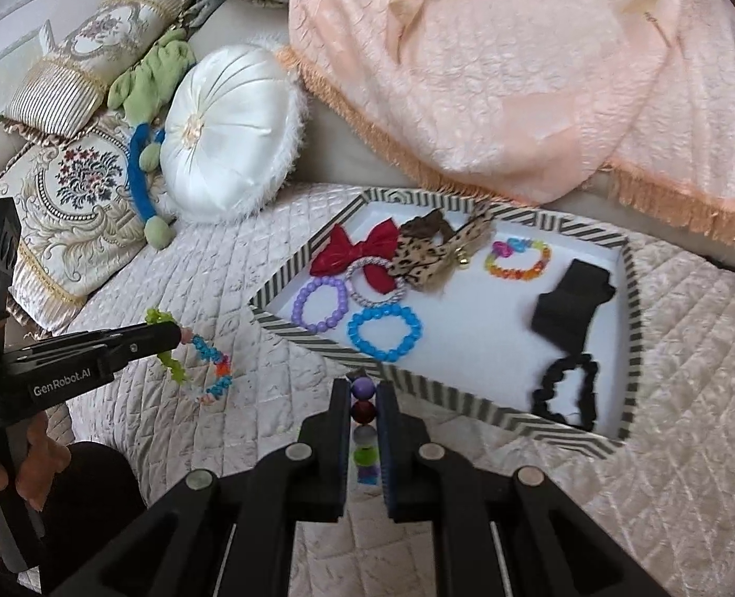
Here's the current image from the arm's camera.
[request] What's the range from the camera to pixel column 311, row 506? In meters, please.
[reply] around 0.062 metres
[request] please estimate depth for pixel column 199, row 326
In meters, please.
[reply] around 0.345 metres
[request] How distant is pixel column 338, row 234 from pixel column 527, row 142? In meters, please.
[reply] around 0.248 metres
